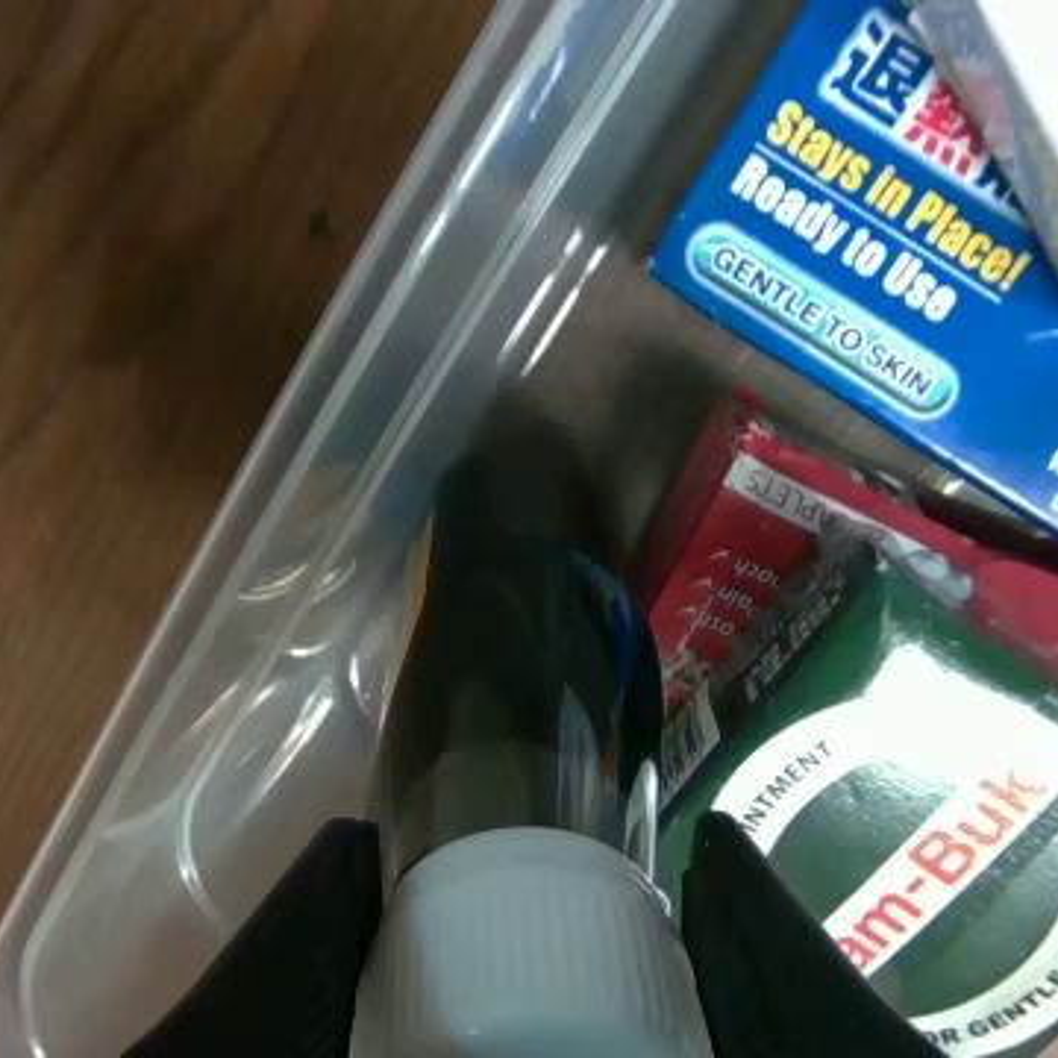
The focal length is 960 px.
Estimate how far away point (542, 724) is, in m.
0.097
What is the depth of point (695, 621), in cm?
14.7
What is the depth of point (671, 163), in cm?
16.7
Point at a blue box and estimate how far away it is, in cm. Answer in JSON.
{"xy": [853, 248], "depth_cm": 13.8}
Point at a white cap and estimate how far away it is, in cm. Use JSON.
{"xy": [527, 965], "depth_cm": 7.1}
